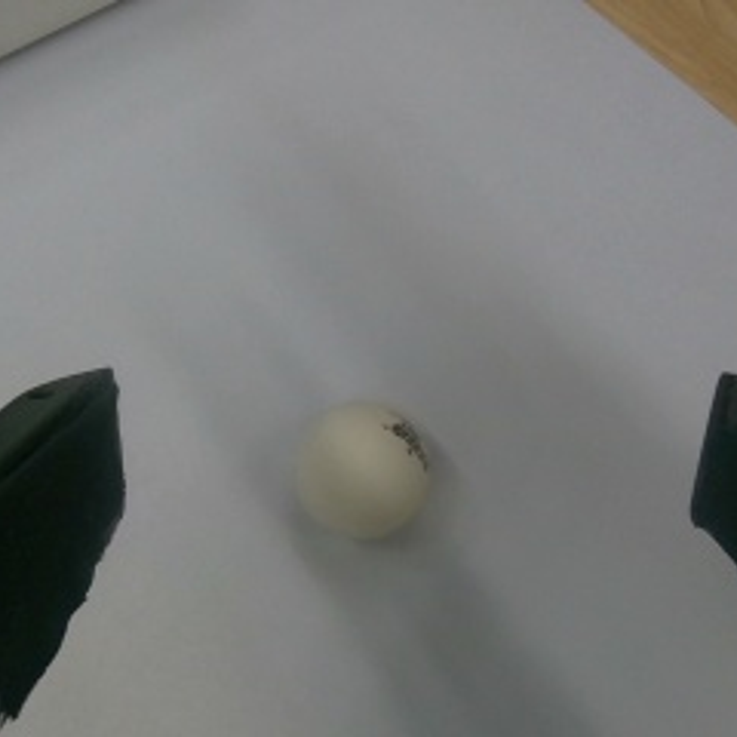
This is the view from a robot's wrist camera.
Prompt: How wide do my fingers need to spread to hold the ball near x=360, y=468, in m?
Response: 0.037 meters wide.

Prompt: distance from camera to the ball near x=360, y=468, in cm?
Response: The camera is 18.3 centimeters from the ball near x=360, y=468.

